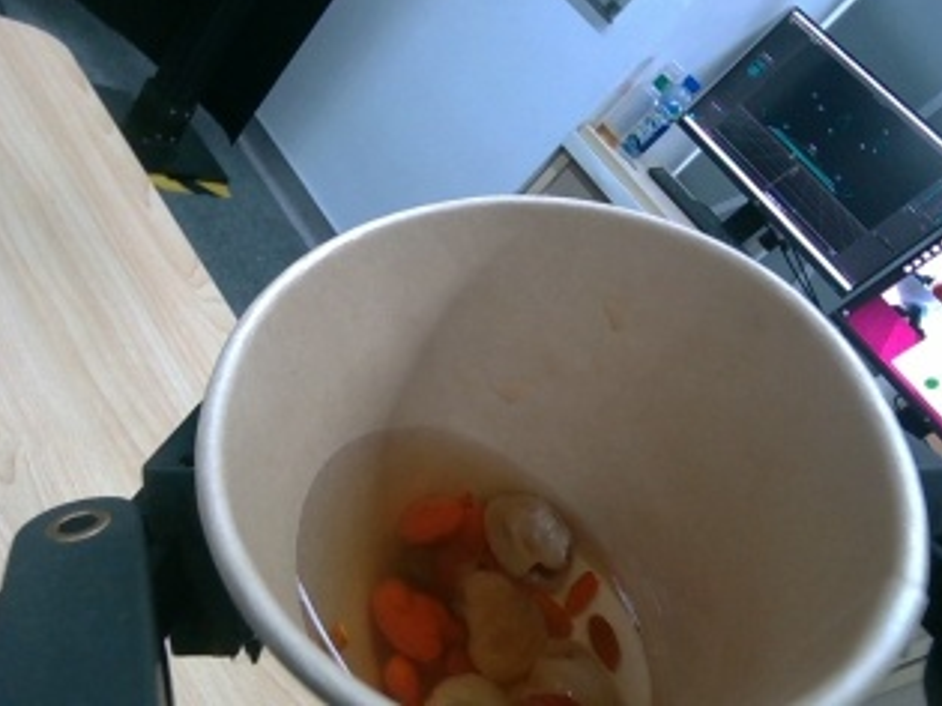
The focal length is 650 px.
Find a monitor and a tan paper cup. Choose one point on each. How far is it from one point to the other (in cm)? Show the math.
Monitor: pixel (850, 175), depth ≈ 147.7 cm
Tan paper cup: pixel (545, 324), depth ≈ 10.6 cm
Offset in the image plane ≈ 96.5 cm
Depth offset = 147.7 − 10.6 = 137.1 cm
Straight-line distance = √(offset in the image plane² + depth offset²) = √(96.5² + 137.1²) = 167.7 cm
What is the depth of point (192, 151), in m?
1.650
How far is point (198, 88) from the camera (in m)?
1.525
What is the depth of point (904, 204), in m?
1.426
